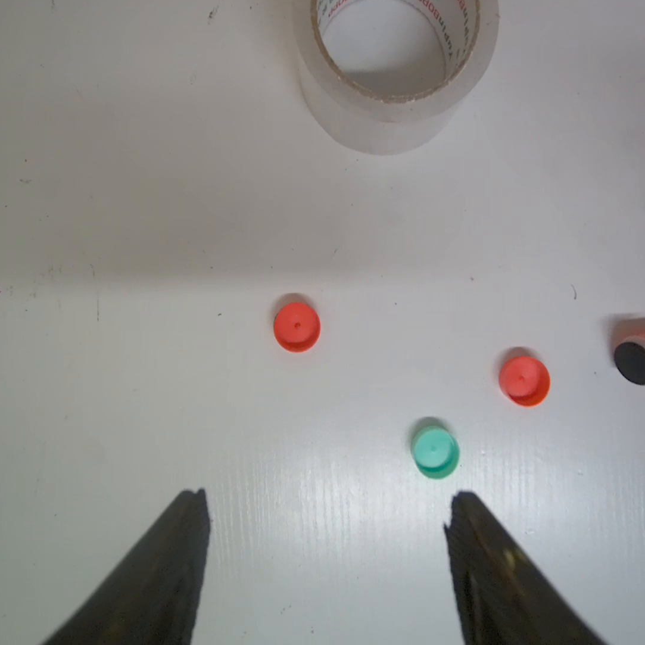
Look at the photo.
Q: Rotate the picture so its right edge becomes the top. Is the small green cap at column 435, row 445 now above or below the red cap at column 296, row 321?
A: above
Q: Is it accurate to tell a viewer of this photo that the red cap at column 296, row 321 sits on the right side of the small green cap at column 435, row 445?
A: no
